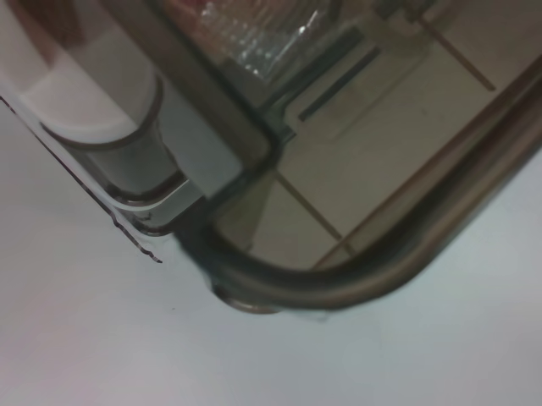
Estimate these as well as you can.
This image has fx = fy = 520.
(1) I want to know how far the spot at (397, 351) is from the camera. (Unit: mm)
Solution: 306
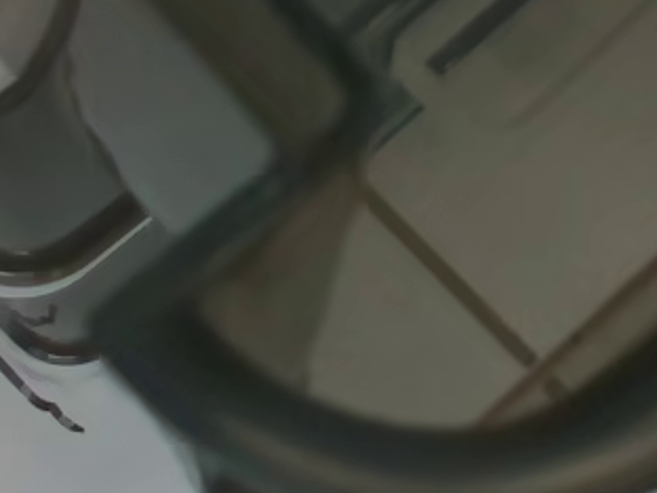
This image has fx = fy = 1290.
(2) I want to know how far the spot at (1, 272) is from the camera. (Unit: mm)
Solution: 209
